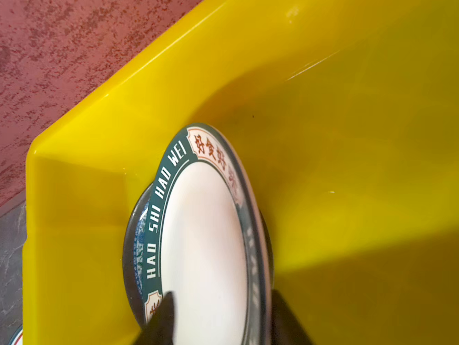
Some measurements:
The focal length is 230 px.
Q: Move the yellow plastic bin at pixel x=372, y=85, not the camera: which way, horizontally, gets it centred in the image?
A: left
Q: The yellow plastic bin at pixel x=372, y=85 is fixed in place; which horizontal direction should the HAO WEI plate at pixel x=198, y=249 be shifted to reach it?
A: right
